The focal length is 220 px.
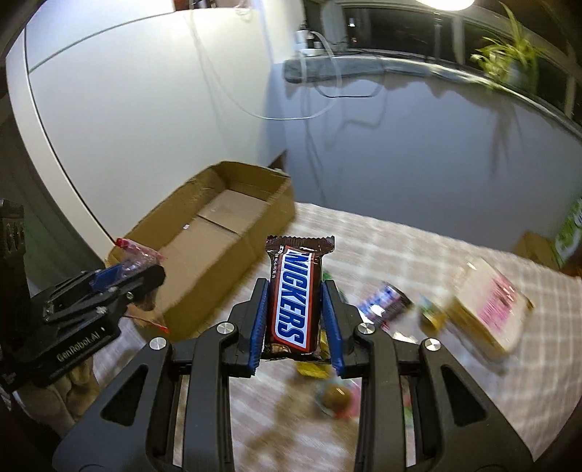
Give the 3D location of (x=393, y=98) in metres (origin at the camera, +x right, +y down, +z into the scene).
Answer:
(0.276, -0.358, 0.490)

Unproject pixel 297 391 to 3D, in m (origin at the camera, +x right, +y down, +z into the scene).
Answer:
(0.004, 0.152, 0.168)

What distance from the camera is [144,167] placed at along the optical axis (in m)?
0.337

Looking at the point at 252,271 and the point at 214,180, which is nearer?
the point at 252,271

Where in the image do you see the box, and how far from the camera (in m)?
(218, 232), 0.325 m

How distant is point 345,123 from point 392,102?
165 millimetres

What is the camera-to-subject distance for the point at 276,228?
29.1 cm

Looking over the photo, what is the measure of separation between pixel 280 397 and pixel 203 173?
1.141 ft

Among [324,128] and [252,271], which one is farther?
[324,128]

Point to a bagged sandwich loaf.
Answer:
[487,305]

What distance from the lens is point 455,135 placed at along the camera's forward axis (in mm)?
463

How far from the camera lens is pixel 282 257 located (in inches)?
4.67

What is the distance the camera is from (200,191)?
361mm

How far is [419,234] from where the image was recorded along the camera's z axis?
0.274 metres

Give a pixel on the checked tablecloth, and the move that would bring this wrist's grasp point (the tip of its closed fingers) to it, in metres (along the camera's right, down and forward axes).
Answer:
(400,247), offset (0.138, -0.013, 0.135)

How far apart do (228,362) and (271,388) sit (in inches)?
5.94

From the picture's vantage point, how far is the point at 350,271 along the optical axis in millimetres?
254

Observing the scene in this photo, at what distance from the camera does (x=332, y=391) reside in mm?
154

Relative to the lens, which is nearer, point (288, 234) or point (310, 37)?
point (288, 234)

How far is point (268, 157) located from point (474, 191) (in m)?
0.686
